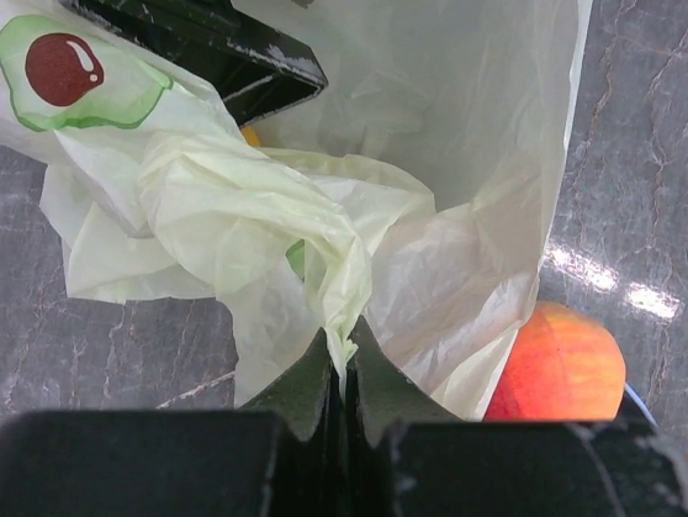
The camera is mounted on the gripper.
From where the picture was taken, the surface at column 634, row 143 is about 30 cm away.
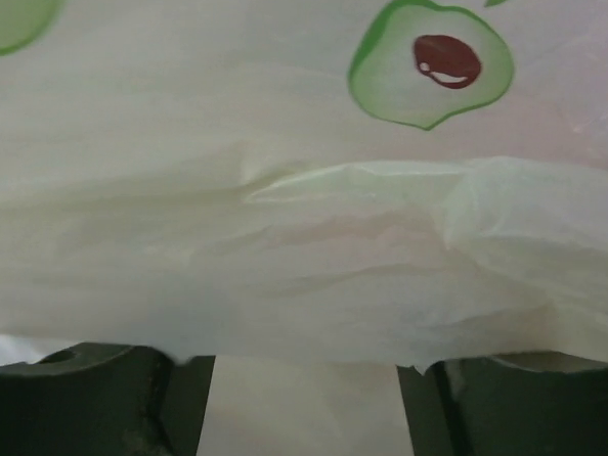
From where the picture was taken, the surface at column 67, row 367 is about 7 cm away.
